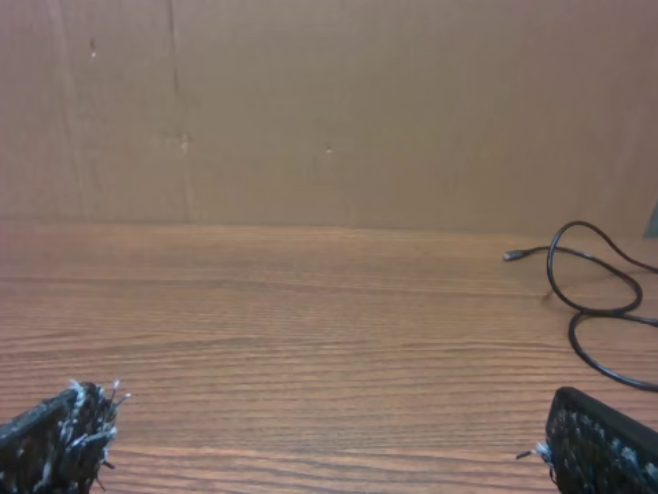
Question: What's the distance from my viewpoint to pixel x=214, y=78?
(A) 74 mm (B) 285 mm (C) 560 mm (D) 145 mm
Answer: C

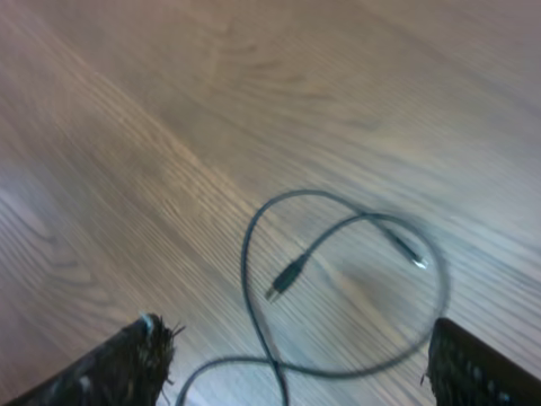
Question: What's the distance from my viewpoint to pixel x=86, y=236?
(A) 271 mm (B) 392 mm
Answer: B

